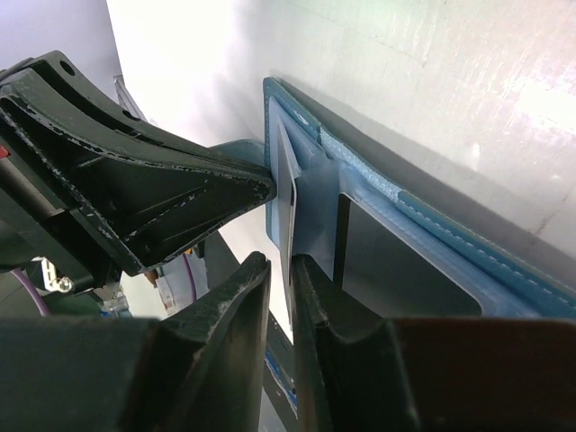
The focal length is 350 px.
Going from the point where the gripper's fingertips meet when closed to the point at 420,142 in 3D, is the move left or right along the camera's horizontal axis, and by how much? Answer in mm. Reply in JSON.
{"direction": "right", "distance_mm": 44}

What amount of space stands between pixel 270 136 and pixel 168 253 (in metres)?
0.079

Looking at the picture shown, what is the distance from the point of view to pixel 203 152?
178mm

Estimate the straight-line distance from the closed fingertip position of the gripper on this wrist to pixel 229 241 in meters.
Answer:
0.178

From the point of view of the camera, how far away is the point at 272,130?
168mm

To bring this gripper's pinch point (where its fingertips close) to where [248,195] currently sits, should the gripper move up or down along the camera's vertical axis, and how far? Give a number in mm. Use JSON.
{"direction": "up", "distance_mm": 28}

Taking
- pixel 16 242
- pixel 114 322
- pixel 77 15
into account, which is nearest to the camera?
pixel 114 322

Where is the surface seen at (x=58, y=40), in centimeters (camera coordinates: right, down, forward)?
(-34.7, -26.5, 53.5)

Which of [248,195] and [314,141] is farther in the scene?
[248,195]

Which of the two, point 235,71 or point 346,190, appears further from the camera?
point 235,71

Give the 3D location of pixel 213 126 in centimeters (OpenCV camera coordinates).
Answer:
(-5.3, -6.4, 26.0)

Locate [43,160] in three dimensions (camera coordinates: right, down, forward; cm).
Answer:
(-9.3, -2.0, 13.4)

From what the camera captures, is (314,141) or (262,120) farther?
(262,120)

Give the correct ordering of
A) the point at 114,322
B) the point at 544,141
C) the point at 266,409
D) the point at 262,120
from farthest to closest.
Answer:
the point at 266,409 → the point at 262,120 → the point at 544,141 → the point at 114,322

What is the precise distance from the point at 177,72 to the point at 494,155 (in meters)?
0.273

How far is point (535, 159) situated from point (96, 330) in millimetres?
94

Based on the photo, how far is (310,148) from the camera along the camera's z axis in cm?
13.6

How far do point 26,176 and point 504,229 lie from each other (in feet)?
0.528

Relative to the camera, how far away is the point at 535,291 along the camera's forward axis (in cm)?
8.3

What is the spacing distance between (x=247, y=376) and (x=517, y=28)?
93 mm

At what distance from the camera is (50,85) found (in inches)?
5.72

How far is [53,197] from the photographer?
13.8cm

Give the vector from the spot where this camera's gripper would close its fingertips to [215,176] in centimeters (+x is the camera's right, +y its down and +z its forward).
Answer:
(-3.1, -3.6, 2.1)

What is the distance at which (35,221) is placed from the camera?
13.8 centimetres

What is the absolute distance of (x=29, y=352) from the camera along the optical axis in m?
0.031

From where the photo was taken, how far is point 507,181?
90 millimetres

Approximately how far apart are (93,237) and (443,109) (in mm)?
149
